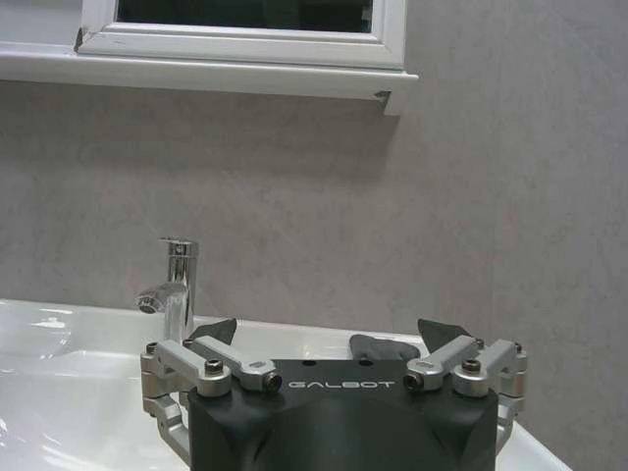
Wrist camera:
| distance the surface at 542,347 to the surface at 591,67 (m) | 0.472 |
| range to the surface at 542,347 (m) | 0.615 |
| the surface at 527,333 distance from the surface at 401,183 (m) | 0.320 |
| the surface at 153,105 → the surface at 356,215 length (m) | 0.404 |
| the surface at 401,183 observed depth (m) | 0.641 |
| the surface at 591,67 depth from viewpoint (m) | 0.628 |
